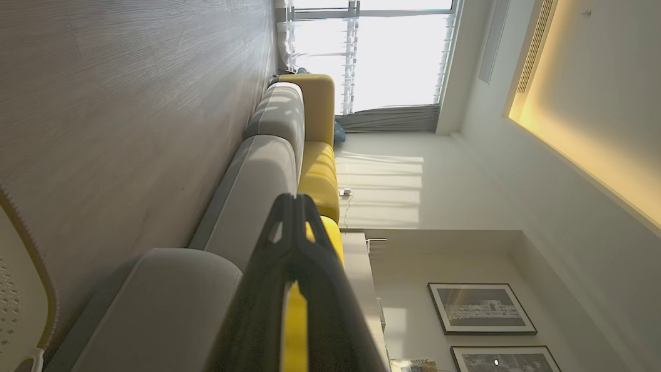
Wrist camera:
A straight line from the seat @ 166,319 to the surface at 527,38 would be 3.68 m long.
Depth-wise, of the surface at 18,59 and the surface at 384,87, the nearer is the surface at 18,59.
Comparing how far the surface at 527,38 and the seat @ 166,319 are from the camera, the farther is the surface at 527,38.
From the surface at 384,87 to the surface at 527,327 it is 2.83 m.
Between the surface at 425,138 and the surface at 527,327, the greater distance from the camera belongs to the surface at 425,138.
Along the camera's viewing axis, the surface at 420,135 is 4.14 m out.
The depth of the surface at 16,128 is 0.43 m.
